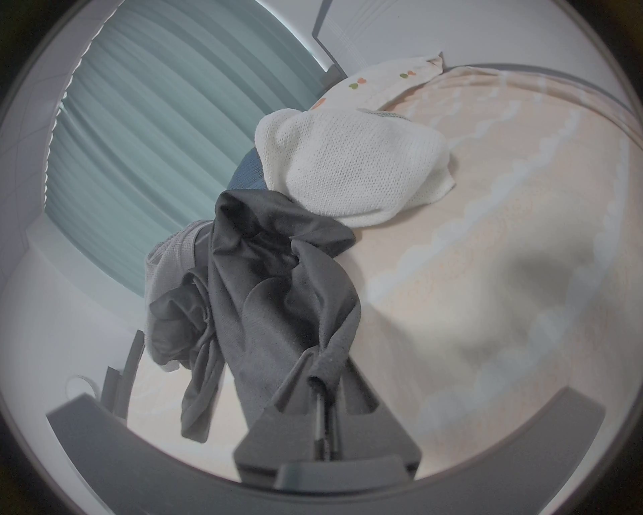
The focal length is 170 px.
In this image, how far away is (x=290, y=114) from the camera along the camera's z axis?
4.21 inches

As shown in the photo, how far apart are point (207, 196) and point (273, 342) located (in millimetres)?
1541

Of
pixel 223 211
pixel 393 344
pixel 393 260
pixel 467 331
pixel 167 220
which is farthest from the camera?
pixel 167 220

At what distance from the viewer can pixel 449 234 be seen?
0.307 feet

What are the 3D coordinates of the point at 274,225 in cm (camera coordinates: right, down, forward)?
(-3.7, -2.6, 13.6)

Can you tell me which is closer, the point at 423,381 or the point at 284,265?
the point at 423,381

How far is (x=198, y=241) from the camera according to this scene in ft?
0.615

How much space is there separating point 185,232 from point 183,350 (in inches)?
5.97

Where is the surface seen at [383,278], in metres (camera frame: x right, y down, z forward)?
(0.041, 0.014, 0.109)

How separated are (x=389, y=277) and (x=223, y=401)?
195 millimetres

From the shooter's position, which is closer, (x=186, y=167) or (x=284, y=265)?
(x=284, y=265)

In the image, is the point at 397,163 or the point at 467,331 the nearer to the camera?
the point at 467,331

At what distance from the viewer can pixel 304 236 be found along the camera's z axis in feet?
0.426

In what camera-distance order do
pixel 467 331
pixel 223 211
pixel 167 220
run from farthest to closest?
1. pixel 167 220
2. pixel 223 211
3. pixel 467 331

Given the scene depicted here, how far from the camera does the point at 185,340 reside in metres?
0.155

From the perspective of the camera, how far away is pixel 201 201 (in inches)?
48.26

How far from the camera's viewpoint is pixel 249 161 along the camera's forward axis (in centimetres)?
18.9

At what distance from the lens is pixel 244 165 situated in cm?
19.5

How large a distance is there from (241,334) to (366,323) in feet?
0.295

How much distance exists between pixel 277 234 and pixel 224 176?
4.497ft

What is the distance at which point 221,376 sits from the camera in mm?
150

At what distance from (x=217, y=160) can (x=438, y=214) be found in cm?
145.1

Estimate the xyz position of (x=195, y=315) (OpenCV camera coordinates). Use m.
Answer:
(-0.130, 0.059, 0.151)
